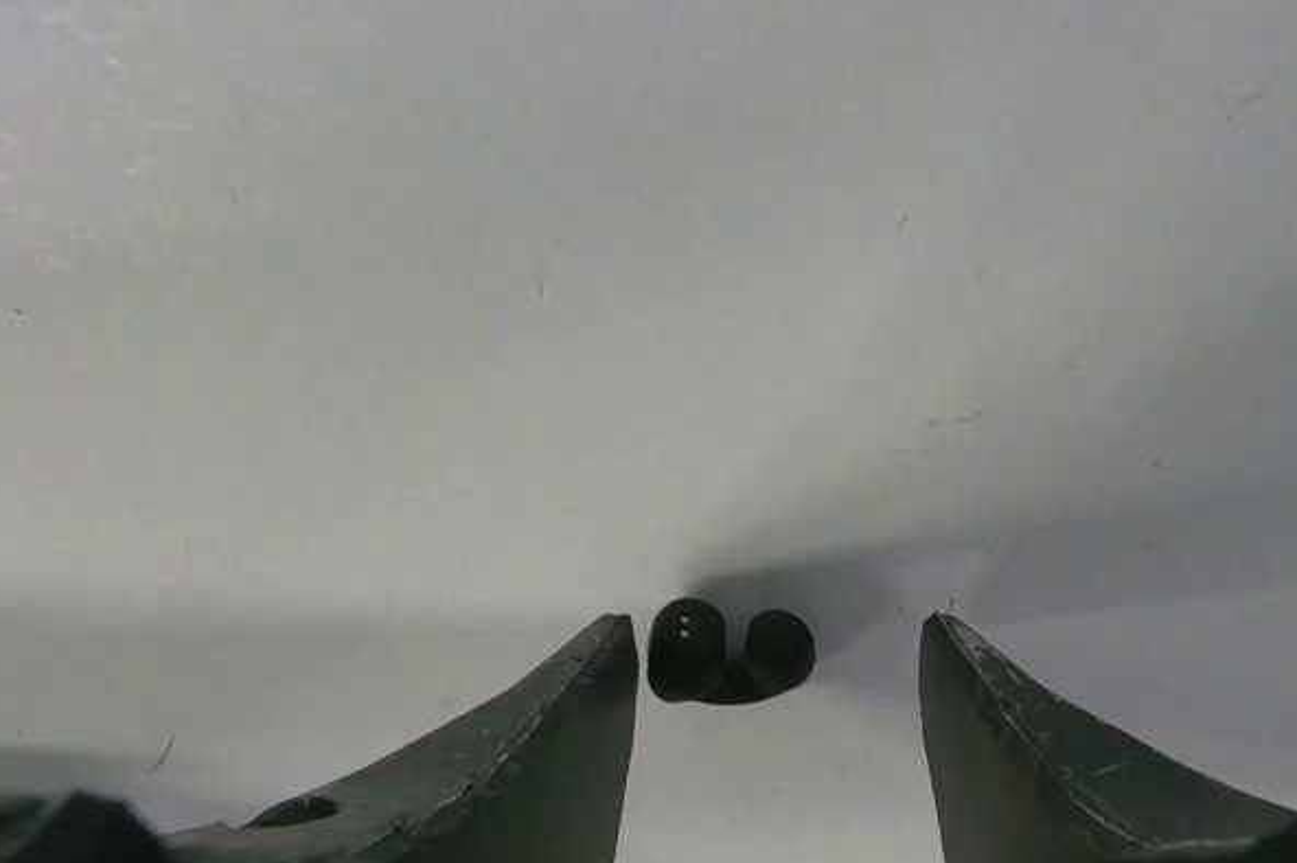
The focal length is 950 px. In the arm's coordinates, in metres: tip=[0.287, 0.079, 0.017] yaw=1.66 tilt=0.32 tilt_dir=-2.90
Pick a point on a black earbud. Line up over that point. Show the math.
Black earbud: at (697, 673)
Going straight down, the gripper lands at: (777, 614)
Gap right in the image ≈ -0.012 m
Gap up in the image ≈ -0.007 m
Image right, in the arm's axes = (cos(yaw), sin(yaw)) = (cos(1.66), sin(1.66)) = (-0.089, 0.996)
Image up, in the arm's axes = (-sin(yaw), cos(yaw)) = (-0.996, -0.089)
Move = gap right × image right + gap up × image up = -0.012 × (-0.089, 0.996) + (-0.007) × (-0.996, -0.089) = (0.008, -0.011) m
Goal = tip + move = (0.287, 0.079) + (0.008, -0.011) = (0.295, 0.068) m
Distance to move = √(0.008² + (-0.011)²) = 0.014 m
Lined up to begin with (within 0.02 m)? 0.014 < 0.02, so yes
